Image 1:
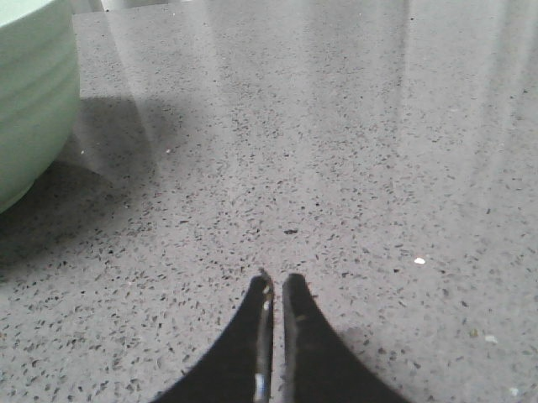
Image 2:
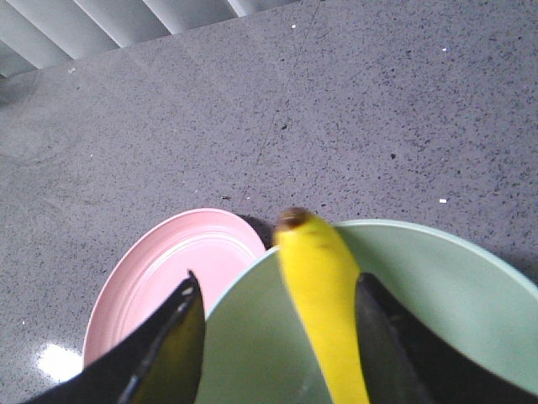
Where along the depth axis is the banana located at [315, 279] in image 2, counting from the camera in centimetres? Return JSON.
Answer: {"estimate_cm": 20.2}
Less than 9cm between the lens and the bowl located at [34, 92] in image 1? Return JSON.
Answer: {"estimate": false}
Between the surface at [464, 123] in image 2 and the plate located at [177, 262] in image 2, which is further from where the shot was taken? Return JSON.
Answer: {"estimate": "plate located at [177, 262] in image 2"}
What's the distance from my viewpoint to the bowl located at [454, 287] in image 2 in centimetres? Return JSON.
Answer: {"estimate_cm": 20.7}
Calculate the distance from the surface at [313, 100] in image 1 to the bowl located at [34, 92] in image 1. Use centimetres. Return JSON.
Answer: {"estimate_cm": 17.8}
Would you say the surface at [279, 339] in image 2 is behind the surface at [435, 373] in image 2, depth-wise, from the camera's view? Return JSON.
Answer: {"estimate": true}
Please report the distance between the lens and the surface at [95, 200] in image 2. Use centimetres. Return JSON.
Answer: {"estimate_cm": 55.2}
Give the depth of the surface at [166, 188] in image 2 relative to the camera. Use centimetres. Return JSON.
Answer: {"estimate_cm": 48.7}
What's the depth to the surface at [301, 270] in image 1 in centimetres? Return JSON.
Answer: {"estimate_cm": 17.1}
